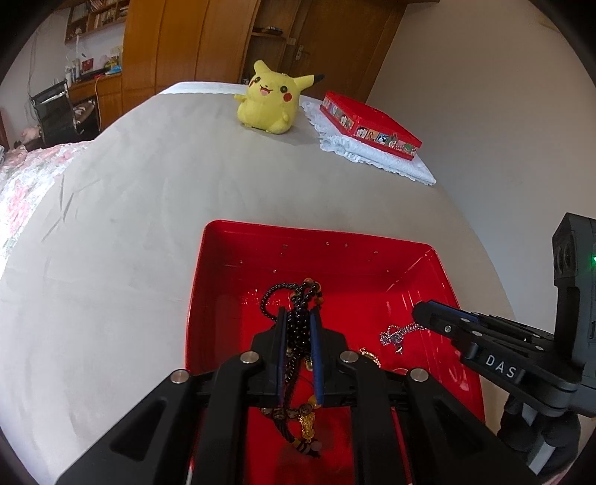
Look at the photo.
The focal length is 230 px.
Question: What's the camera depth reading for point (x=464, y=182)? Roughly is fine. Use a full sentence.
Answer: From where the picture was taken, point (x=464, y=182) is about 99 cm away.

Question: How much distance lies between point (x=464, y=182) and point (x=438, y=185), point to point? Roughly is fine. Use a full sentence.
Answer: The 3D distance between point (x=464, y=182) and point (x=438, y=185) comes to 68 cm.

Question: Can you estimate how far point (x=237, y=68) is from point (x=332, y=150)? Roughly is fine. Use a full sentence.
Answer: Measured in 3D, the distance from point (x=332, y=150) to point (x=237, y=68) is 157 cm.

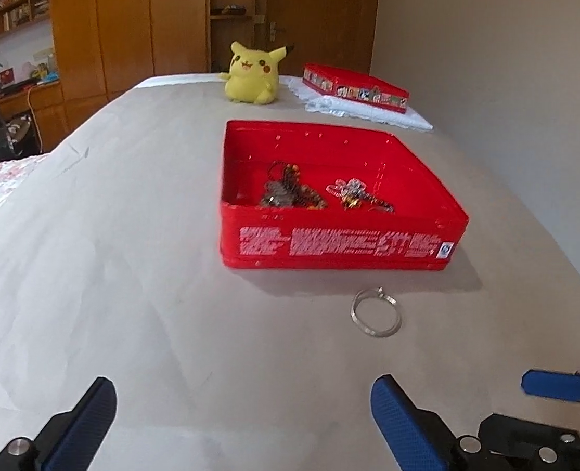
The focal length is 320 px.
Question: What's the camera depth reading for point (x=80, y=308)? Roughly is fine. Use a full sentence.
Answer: From where the picture was taken, point (x=80, y=308) is about 23 cm away.

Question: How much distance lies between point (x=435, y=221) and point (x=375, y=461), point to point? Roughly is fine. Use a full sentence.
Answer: The 3D distance between point (x=435, y=221) and point (x=375, y=461) comes to 21 cm.

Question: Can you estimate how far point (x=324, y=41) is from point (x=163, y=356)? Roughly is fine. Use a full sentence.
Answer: Measured in 3D, the distance from point (x=163, y=356) to point (x=324, y=41) is 286 cm.

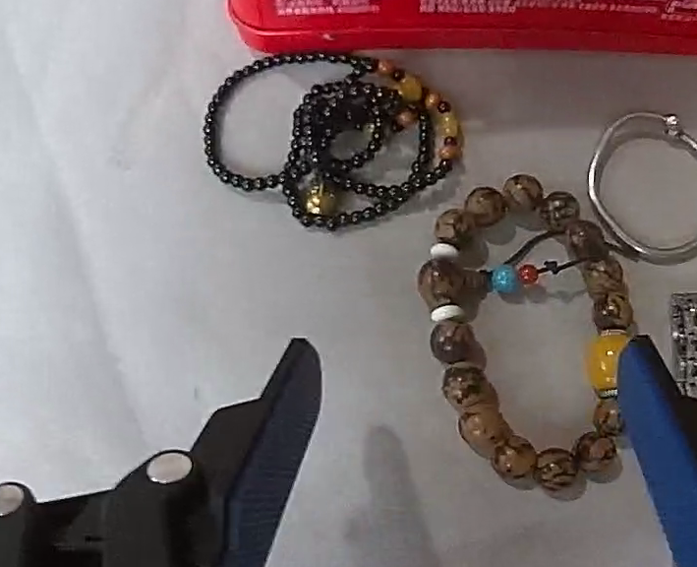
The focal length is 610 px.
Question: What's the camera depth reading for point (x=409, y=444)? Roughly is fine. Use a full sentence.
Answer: From where the picture was taken, point (x=409, y=444) is about 15 cm away.

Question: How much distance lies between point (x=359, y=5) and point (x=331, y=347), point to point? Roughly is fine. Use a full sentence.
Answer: The 3D distance between point (x=359, y=5) and point (x=331, y=347) comes to 10 cm.

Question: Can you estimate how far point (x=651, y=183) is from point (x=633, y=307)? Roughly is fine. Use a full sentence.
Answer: Measured in 3D, the distance from point (x=633, y=307) to point (x=651, y=183) is 4 cm.

